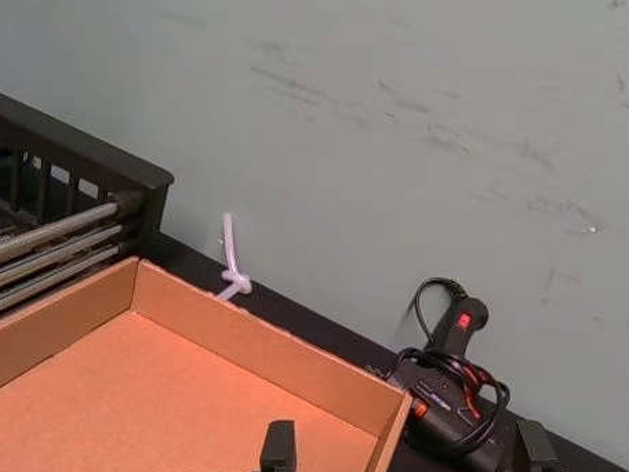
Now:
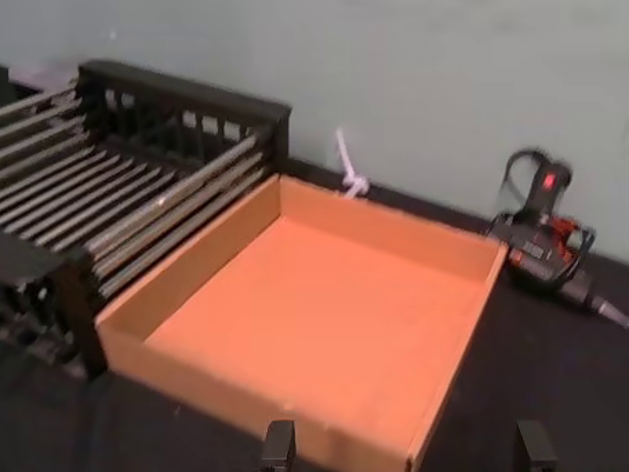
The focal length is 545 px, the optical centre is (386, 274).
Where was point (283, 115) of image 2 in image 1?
[161, 184]
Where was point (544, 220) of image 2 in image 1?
[454, 366]
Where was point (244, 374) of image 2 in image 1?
out of view
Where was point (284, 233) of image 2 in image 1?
[130, 333]
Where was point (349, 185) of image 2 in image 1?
[229, 281]
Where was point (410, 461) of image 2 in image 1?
out of view
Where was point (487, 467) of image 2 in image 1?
out of view
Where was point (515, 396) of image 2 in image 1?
out of view
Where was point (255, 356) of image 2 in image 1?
out of view
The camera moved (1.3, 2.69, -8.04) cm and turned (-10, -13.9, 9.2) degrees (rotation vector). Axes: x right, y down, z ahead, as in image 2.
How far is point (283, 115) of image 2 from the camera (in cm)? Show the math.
Match in image 1: (161, 184)
Lens distortion: small
Corrected for the turn = (161, 184) rotated by (10, 13.9, -9.2) degrees = (280, 119)
Parallax in y = 119 − 115 = 4 px, too small to triangulate
Depth ≈ 43.3 cm
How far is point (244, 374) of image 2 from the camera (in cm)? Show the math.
Match in image 1: out of view, so can't triangulate
Depth ≈ 33.5 cm
